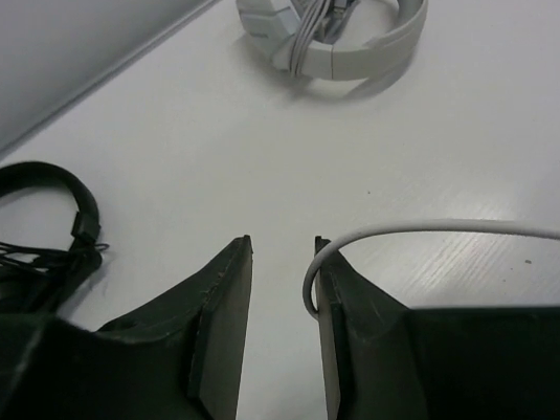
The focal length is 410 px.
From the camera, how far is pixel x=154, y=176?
about 449 mm

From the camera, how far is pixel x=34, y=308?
about 365 mm

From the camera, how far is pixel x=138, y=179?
about 451 mm

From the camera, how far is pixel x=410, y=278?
about 355 mm

